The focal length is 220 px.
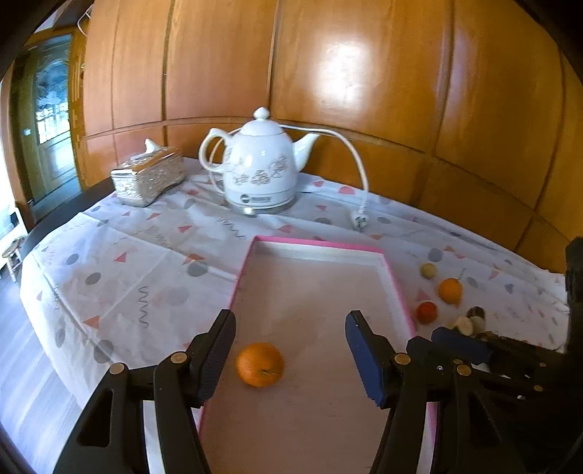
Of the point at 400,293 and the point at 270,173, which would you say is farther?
the point at 270,173

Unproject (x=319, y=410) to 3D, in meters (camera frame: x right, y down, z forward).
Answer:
(0.026, 0.135, 0.158)

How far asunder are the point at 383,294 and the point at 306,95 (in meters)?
0.440

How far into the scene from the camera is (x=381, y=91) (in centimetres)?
35.0

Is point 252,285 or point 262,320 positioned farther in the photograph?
point 252,285

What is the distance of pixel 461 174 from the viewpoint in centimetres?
38.2

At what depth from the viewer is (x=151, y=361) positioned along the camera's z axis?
174mm

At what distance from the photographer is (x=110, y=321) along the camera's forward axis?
0.198m

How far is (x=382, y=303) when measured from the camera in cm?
26.1

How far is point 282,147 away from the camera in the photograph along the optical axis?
0.367m

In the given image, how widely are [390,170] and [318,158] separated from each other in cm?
17.2

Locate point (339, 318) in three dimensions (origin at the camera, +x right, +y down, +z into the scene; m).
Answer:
(0.056, 0.072, 0.241)

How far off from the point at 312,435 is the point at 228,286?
194mm

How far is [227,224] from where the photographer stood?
0.365 metres

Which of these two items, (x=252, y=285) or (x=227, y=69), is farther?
(x=227, y=69)

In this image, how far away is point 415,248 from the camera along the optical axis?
1.173 ft

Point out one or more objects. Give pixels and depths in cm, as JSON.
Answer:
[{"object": "wood-panelled wall", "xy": [364, 72], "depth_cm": 33.6}, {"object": "orange", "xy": [260, 364], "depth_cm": 15.8}, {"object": "white electric kettle", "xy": [260, 164], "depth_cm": 36.1}, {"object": "silver tissue box", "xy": [148, 177], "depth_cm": 40.6}, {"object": "table", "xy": [120, 255], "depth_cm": 29.4}, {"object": "shallow pink-edged tray", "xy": [313, 247], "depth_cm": 30.9}]

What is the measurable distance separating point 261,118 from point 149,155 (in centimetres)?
28.6
